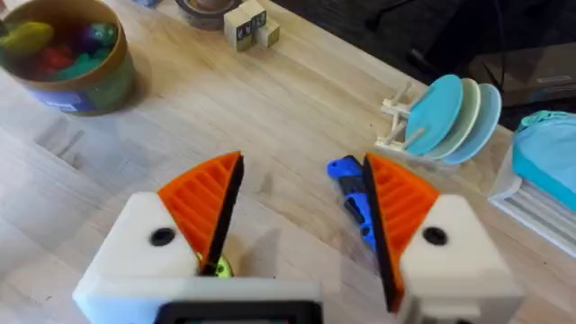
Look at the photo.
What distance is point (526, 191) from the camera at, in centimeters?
Close to 43.3 cm.
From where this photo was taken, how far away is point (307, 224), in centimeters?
The depth is 43.5 cm.
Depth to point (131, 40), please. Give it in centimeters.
Roughly 52.5 cm.
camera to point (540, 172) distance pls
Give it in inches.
Roughly 16.3 in from the viewpoint.
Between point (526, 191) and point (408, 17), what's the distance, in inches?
Roughly 61.9 in.
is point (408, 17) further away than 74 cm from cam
Yes.
